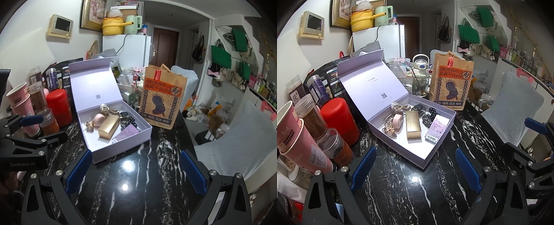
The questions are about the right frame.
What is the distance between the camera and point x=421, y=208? 18.9 centimeters.
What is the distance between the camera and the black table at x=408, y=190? 22.5 centimeters.
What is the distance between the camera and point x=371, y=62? 40.1 centimeters.
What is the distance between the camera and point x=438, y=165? 27.9 centimeters.
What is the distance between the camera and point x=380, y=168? 26.9 centimeters.
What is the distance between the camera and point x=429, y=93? 49.0 centimeters.
